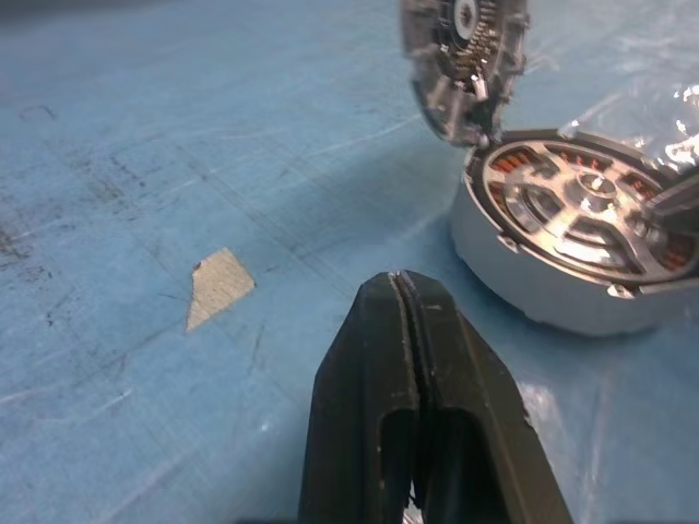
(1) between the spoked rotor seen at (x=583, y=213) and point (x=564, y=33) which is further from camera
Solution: Point (x=564, y=33)
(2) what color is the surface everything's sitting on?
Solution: it's blue.
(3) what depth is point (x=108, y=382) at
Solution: 12.9 centimeters
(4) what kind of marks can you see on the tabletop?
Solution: it has scratches and dark scuff marks all over it.
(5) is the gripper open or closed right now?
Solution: closed, or very nearly
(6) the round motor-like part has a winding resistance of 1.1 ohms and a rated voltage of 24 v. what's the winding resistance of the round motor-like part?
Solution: 1.1 ohms
